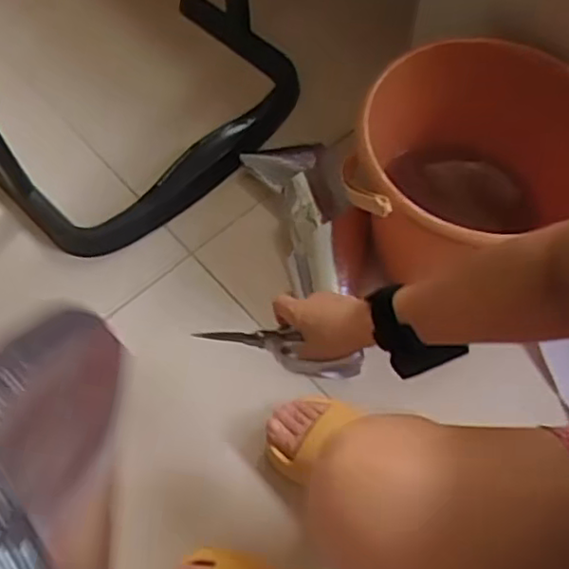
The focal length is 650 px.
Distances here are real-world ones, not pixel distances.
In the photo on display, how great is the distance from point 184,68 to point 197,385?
24.58 inches

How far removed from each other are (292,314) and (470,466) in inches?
10.24

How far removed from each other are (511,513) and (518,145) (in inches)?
23.08

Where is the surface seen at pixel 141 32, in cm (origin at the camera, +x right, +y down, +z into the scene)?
(-25.1, -44.2, 111.2)

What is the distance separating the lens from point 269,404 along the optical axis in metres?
0.825

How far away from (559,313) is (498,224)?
52.6 cm

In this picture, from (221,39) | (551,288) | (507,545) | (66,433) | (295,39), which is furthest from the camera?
(295,39)

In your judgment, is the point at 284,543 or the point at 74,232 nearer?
the point at 284,543

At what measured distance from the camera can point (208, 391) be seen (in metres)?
0.813

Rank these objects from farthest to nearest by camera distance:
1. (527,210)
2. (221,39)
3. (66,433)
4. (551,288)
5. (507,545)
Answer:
(221,39) > (527,210) > (66,433) > (551,288) > (507,545)

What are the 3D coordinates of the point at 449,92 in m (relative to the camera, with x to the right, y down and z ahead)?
(0.209, -0.243, 0.815)

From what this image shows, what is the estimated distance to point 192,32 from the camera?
1118mm

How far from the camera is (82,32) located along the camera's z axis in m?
1.108

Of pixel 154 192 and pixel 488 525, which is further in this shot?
pixel 154 192

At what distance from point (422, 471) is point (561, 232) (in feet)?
0.583

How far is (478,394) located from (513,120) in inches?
13.81

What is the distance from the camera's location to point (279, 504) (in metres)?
0.824

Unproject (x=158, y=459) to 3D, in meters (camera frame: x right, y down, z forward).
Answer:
(-0.154, 0.214, 0.800)

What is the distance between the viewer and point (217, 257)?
0.925 m

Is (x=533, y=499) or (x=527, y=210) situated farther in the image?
(x=527, y=210)

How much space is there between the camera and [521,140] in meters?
0.848

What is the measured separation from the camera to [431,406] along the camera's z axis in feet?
2.732

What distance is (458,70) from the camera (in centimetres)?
79.0
